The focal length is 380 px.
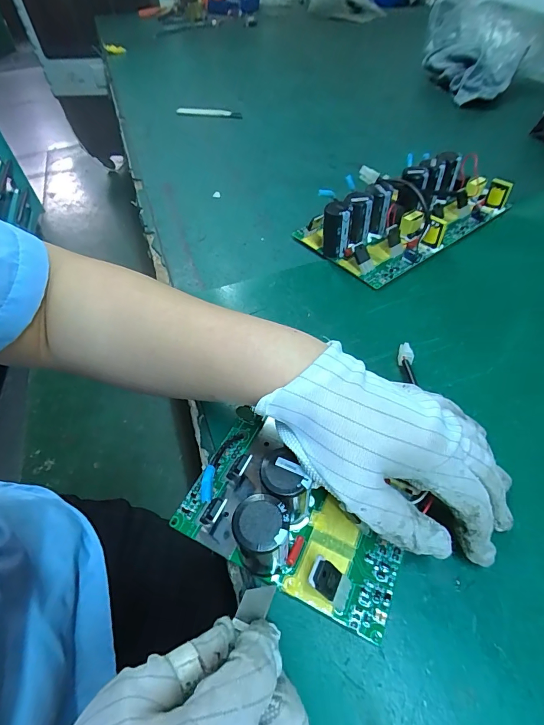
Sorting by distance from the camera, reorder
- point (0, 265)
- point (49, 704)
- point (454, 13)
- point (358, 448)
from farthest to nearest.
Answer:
1. point (454, 13)
2. point (49, 704)
3. point (0, 265)
4. point (358, 448)

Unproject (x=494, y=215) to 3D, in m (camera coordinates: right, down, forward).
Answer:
(0.275, -0.182, 0.466)

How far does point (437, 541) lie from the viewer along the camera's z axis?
197mm

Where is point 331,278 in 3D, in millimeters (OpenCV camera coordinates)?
(64, -90, 403)

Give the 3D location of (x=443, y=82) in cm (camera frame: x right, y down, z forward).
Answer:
(36.0, -58.7, 79.0)

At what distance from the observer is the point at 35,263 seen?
24.5cm

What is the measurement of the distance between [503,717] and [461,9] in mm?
1325

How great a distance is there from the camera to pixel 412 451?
18.7 cm

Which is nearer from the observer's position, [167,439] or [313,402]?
[313,402]

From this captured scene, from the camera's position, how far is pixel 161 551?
1.334ft

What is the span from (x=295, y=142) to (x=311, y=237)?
0.310m

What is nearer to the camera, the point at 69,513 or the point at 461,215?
the point at 69,513

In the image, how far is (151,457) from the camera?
3.517 feet

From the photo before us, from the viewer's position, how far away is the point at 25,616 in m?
0.268

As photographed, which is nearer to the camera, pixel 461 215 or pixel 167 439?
pixel 461 215

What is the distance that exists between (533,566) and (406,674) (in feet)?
0.324

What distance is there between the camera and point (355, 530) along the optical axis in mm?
235

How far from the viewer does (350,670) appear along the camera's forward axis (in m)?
0.195

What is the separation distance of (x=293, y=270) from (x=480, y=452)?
0.272 metres

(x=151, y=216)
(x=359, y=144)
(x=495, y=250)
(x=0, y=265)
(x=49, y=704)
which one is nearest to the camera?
(x=0, y=265)

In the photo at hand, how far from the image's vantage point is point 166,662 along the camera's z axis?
0.576ft

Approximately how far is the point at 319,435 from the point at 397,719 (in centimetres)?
14.1

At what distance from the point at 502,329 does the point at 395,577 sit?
0.256 m
